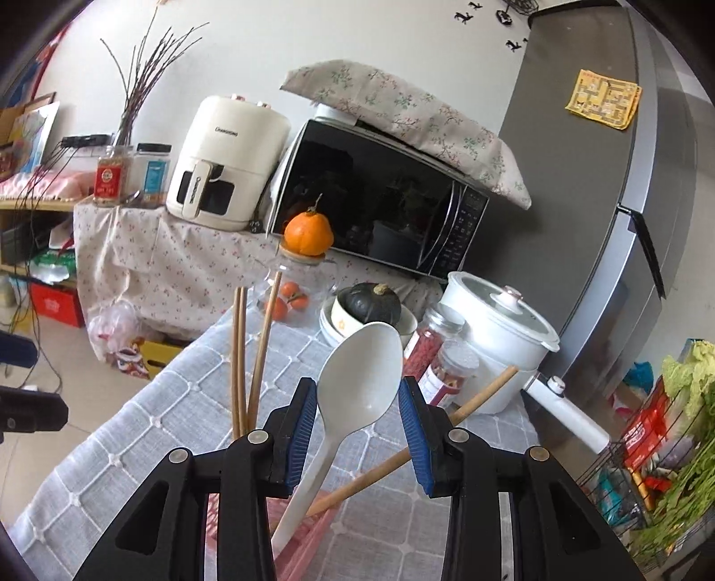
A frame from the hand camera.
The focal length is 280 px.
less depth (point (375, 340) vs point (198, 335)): point (375, 340)
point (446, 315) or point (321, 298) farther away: point (321, 298)
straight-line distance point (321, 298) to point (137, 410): 36 centimetres
